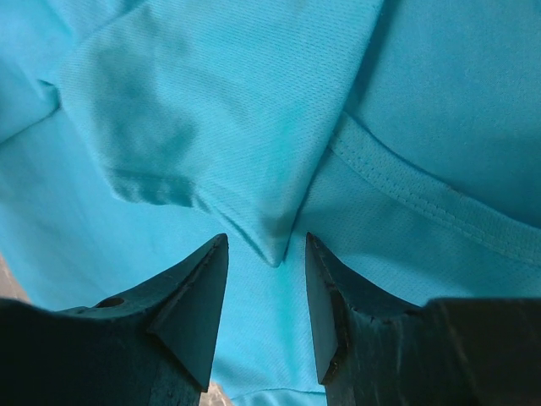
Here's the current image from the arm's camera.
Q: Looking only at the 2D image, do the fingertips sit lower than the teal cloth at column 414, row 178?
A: Yes
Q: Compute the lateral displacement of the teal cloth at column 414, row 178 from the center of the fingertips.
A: Right by 5.6 centimetres
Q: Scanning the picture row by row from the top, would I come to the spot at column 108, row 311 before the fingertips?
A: No
